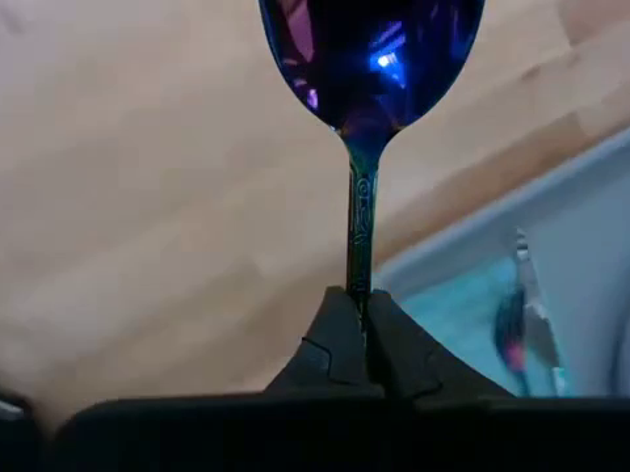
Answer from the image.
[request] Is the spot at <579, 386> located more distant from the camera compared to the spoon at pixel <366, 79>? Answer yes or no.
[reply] Yes
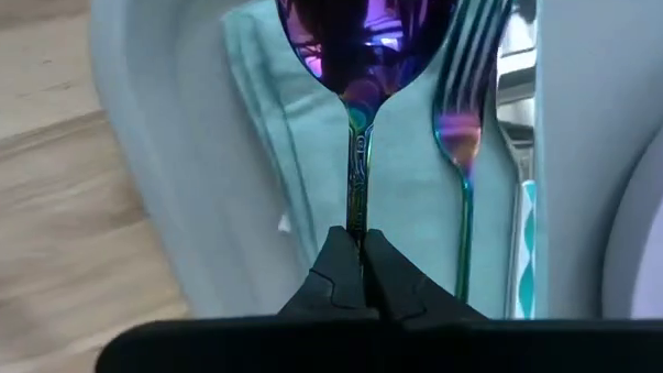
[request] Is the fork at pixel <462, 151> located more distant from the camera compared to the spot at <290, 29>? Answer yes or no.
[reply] Yes
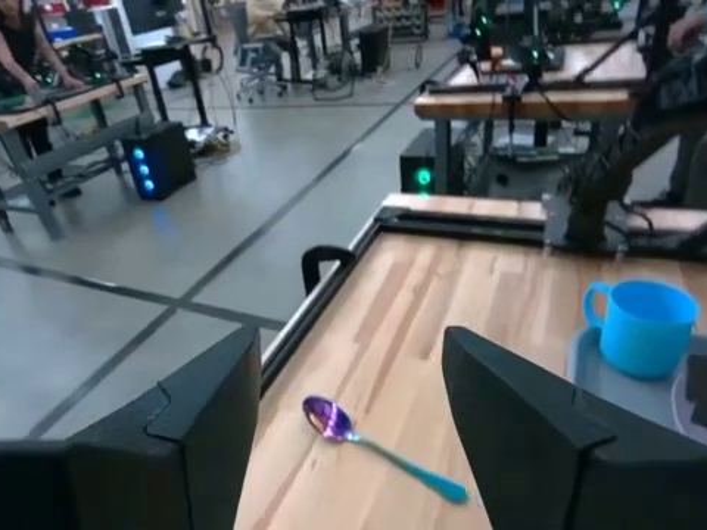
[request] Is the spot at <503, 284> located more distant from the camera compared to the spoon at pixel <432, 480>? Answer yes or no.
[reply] Yes
